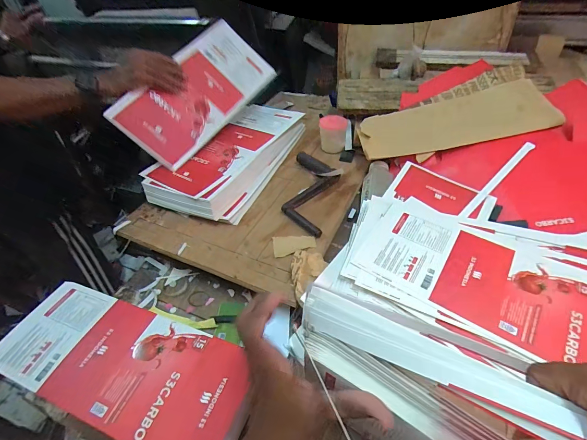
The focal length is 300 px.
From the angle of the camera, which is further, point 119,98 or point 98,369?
point 119,98

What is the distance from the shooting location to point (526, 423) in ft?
0.671

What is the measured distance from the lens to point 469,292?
1.413 feet

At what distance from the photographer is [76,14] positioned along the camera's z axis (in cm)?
124.3

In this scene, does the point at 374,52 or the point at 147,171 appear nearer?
the point at 147,171

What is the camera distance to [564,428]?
19.4 centimetres

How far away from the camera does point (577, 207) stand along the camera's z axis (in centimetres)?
54.2

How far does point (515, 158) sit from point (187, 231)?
65.6cm

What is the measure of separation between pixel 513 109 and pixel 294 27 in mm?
825

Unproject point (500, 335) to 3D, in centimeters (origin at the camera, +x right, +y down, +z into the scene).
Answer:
(27.0, 15.1, 39.2)

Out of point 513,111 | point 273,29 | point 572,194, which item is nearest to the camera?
point 572,194

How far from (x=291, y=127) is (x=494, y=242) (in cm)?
50.6

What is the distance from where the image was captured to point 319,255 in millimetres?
502

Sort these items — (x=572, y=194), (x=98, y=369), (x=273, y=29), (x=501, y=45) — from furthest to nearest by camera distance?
(x=273, y=29), (x=501, y=45), (x=572, y=194), (x=98, y=369)

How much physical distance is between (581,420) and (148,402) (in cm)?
41.8

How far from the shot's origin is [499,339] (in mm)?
388

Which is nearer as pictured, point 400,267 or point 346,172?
point 400,267

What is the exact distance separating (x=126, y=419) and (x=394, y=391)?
325mm

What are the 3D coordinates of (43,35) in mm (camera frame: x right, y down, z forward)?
(-863, -638, 1040)

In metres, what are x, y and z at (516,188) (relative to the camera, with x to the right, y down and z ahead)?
(0.422, -0.060, 0.569)

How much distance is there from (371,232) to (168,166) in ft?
1.426

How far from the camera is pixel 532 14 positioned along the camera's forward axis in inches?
34.51

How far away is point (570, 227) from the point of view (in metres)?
0.513
